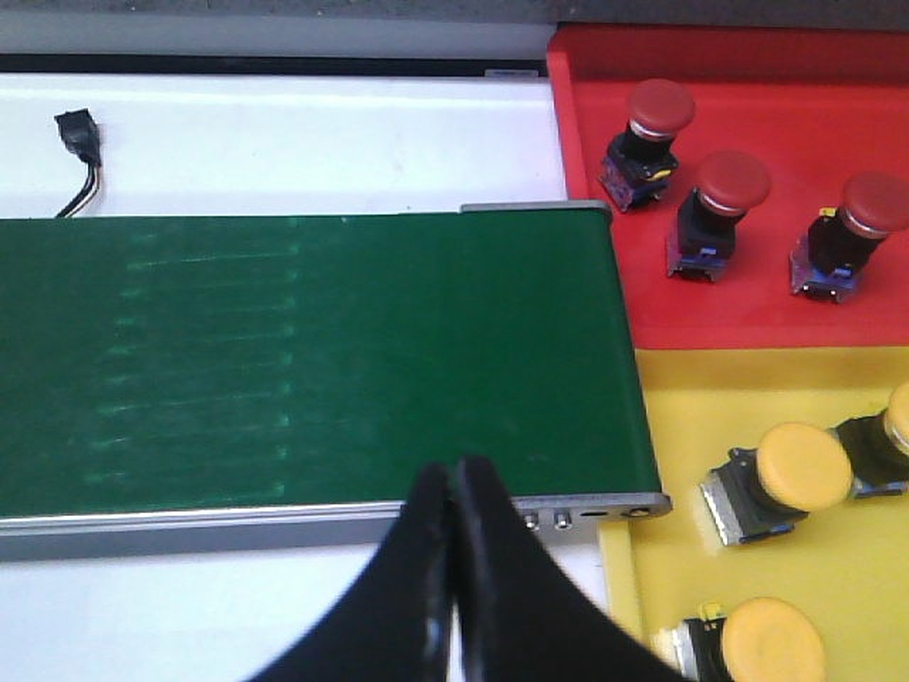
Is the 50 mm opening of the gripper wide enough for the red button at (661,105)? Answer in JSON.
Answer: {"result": true}
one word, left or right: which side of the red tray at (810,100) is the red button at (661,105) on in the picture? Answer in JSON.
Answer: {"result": "left"}
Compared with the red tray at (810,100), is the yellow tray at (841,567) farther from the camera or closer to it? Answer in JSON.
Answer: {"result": "closer"}
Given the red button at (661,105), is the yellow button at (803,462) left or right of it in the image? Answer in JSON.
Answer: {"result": "right"}
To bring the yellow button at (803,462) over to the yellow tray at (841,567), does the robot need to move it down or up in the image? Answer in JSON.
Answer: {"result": "down"}
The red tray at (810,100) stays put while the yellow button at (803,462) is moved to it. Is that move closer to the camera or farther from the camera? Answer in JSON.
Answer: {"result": "farther"}
